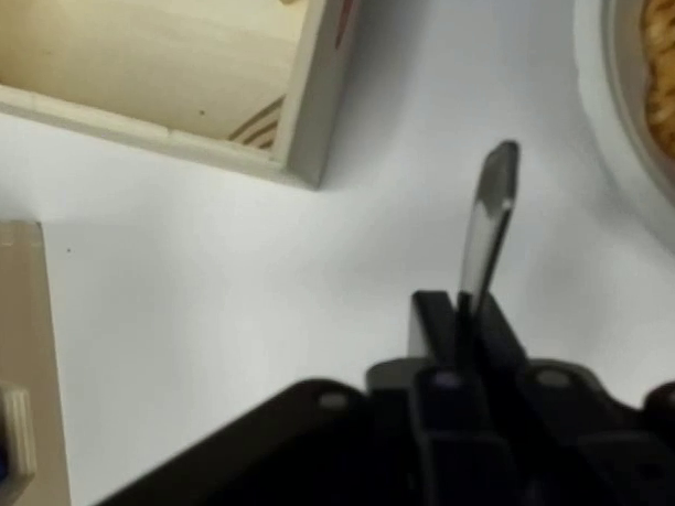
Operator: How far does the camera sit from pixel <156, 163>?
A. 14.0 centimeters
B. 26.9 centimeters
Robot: B.
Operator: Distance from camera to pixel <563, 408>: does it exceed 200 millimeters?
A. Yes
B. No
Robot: B.
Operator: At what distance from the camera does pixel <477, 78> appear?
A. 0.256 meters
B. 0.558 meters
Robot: A.
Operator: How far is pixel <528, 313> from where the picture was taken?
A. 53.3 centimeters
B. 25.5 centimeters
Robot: B.
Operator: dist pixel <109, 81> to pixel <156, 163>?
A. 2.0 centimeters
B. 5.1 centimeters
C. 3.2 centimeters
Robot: C.
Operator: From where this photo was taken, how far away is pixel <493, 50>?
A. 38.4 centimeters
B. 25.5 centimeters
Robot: B.
